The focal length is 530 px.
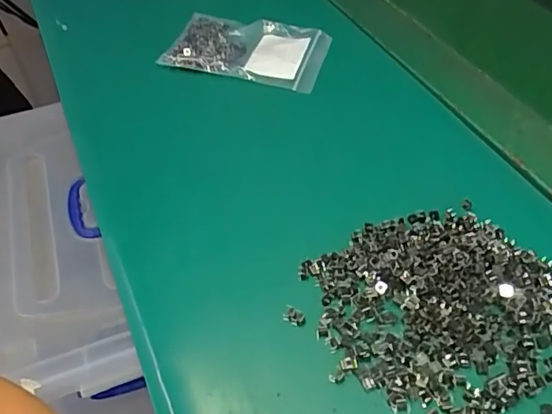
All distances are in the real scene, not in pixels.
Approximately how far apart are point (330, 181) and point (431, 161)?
0.425 ft

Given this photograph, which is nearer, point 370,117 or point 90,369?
point 370,117

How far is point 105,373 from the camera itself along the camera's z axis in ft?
2.307

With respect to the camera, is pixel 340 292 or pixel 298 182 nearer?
pixel 340 292

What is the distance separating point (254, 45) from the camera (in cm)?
53.4

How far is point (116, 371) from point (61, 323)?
0.124 metres

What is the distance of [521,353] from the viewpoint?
0.302 m

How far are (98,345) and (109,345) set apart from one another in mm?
16

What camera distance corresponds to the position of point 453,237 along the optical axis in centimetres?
35.3

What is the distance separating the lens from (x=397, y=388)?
0.291m

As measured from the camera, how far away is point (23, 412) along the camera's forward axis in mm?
294

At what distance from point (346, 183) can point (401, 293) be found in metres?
0.379

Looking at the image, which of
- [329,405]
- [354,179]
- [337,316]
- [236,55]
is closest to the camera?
[329,405]

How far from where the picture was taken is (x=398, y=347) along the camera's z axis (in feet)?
1.003

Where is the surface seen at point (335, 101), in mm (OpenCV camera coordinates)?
(66, -115, 589)

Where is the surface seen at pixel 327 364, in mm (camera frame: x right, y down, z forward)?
(30, 91, 307)

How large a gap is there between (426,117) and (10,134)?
811mm

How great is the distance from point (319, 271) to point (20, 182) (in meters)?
0.866

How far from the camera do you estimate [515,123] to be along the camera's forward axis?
1.424ft

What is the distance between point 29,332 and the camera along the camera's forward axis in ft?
2.512

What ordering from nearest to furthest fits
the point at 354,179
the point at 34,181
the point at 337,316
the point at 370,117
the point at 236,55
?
the point at 337,316 → the point at 236,55 → the point at 370,117 → the point at 354,179 → the point at 34,181

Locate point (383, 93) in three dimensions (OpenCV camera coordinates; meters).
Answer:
(0.114, -0.120, 0.568)

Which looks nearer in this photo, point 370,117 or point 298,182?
point 370,117
